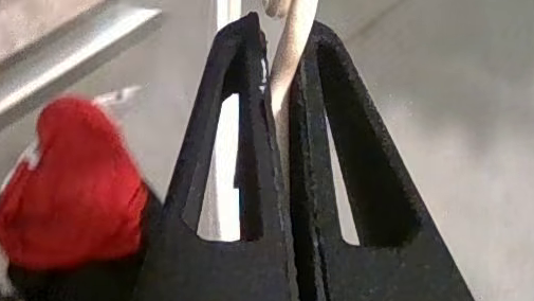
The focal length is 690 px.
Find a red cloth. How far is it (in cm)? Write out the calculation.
Pixel: (69, 207)
Edges: (44, 270), (116, 127)
Size in the image = √((116 - 44)² + (270 - 127)²) = 160 px
True size ≈ 17.9 cm
Distance = focal length · true size / size in the image = 690 · 17.9 / 160 = 77.2 cm
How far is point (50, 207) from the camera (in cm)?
78.5
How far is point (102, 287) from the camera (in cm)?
77.3
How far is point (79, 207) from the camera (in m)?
0.769
